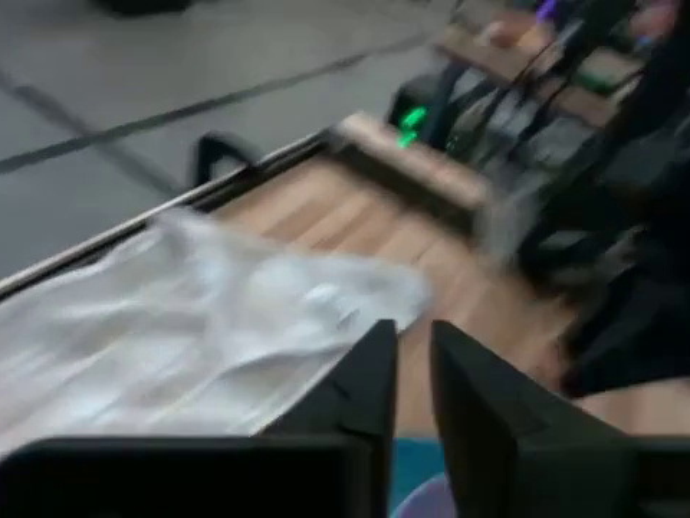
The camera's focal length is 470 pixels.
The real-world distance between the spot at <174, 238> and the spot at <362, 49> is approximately 3.87 meters.
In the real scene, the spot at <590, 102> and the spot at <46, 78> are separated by 2.44 meters, point to point.
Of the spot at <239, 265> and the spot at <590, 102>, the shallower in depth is the spot at <239, 265>.
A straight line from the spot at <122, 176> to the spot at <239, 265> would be 1.68 meters long.
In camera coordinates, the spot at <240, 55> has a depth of 3.18 meters.
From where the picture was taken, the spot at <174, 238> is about 0.48 meters away.
